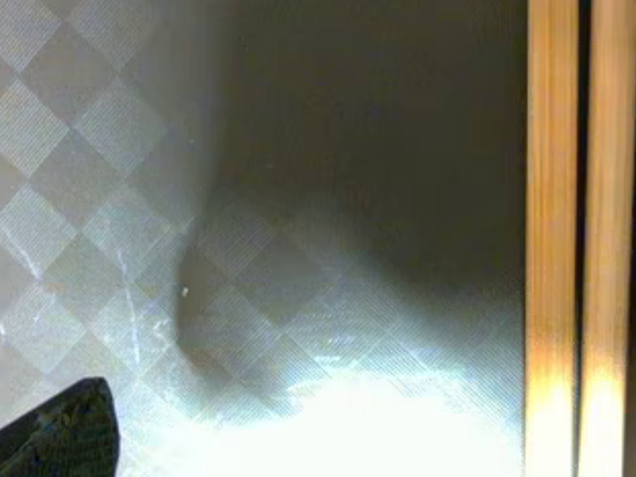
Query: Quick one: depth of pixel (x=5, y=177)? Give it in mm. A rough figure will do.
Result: approximately 122 millimetres
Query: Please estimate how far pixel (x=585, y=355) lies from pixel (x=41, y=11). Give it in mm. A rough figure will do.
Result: approximately 105 millimetres
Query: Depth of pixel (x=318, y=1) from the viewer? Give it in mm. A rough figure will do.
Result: approximately 105 millimetres
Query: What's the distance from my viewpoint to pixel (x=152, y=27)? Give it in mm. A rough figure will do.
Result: approximately 111 millimetres
